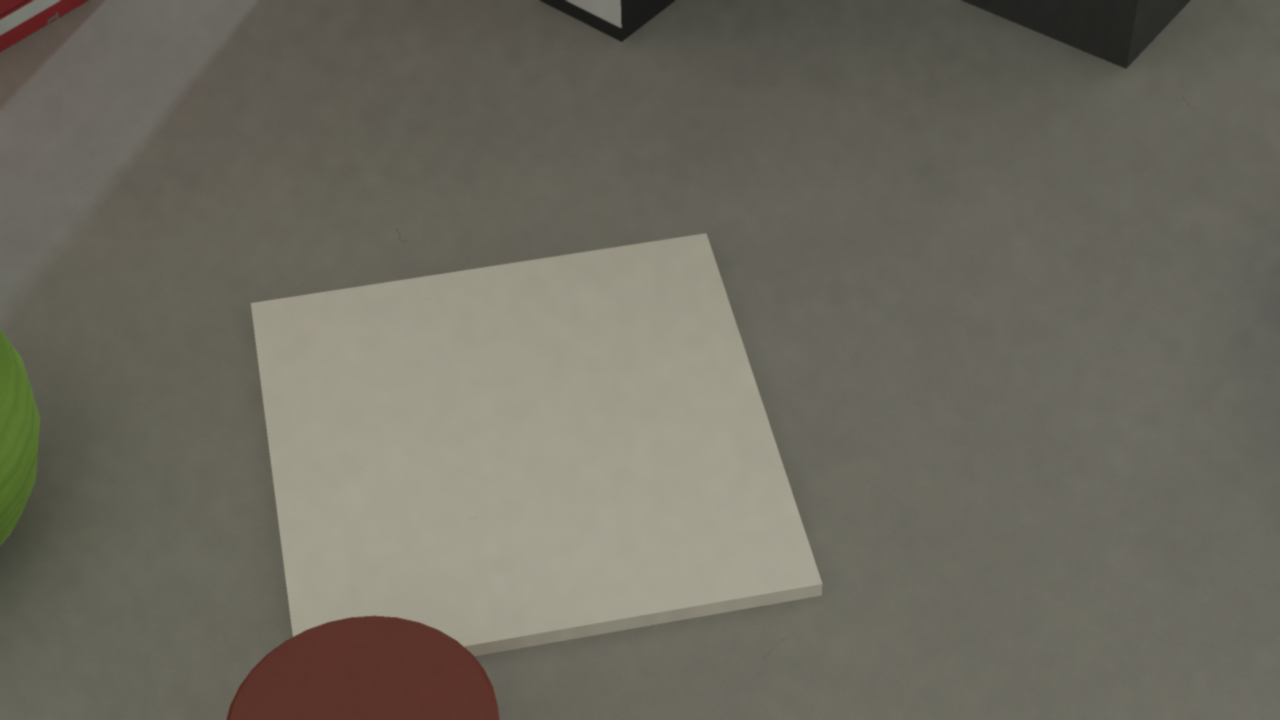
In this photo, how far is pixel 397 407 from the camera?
505 mm

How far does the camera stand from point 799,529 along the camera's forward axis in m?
0.479

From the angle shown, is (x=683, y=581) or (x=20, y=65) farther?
(x=20, y=65)

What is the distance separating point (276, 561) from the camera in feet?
1.577

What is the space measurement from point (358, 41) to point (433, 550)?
6.91 inches

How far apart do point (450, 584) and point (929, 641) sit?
0.097 metres

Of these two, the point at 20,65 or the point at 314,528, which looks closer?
the point at 314,528

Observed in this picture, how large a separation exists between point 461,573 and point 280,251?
0.111m

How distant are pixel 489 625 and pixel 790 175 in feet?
0.503

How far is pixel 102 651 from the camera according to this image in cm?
46.6

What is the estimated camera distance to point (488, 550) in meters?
0.477

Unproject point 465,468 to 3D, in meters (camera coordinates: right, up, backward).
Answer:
(-0.037, -0.023, -0.493)

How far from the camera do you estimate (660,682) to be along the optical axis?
0.458m

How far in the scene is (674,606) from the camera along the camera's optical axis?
0.466 meters

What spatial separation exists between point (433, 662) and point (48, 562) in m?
0.112

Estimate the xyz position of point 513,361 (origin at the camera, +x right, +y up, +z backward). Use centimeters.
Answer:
(-2.8, 0.0, -51.4)

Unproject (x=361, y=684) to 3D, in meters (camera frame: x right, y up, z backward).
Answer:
(-0.049, -0.057, -0.408)

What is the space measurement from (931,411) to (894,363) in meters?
0.016

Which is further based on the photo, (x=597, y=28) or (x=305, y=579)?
(x=597, y=28)

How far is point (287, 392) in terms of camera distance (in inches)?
20.03

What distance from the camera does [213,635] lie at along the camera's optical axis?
468 mm
